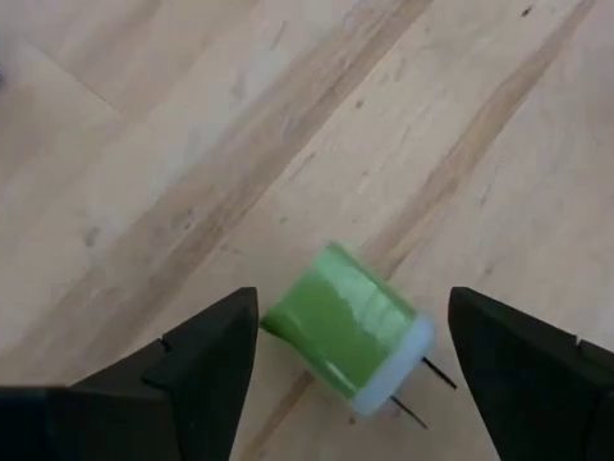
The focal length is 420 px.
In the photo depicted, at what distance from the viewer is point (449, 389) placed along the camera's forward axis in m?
0.118

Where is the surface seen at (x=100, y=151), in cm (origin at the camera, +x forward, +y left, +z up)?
(12.4, 6.2, 2.3)

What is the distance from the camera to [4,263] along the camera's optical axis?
116 mm

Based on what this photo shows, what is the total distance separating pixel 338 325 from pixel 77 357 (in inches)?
2.89

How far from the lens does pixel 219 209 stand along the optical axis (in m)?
0.123

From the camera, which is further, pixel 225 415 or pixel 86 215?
pixel 86 215

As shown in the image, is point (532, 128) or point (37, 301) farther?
point (532, 128)

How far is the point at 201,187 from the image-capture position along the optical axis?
4.89 inches

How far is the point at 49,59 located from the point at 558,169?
0.543 feet

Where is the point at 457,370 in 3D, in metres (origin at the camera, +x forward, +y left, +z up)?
(0.120, -0.044, -0.041)

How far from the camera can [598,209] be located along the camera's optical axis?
133 mm

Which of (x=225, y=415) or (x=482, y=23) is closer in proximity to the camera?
(x=225, y=415)

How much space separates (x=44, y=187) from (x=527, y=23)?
167mm

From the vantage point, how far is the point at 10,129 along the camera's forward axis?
0.123 meters

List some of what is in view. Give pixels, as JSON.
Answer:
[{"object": "green plug", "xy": [347, 329]}]

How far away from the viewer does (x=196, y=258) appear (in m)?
0.120

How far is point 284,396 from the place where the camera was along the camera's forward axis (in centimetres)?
11.5

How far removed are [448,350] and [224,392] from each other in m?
0.071
